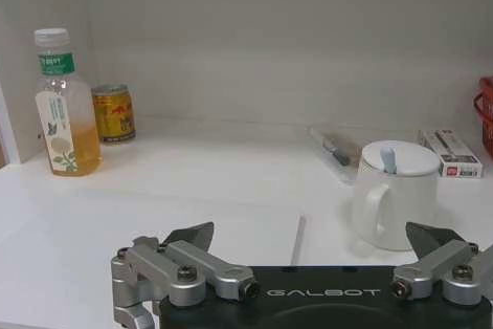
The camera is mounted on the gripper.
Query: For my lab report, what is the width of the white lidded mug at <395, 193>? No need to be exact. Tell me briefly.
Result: Probably around 0.09 metres.
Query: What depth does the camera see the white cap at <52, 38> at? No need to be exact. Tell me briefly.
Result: 0.53 metres.
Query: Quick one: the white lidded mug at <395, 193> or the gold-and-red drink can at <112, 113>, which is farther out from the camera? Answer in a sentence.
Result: It's the gold-and-red drink can.
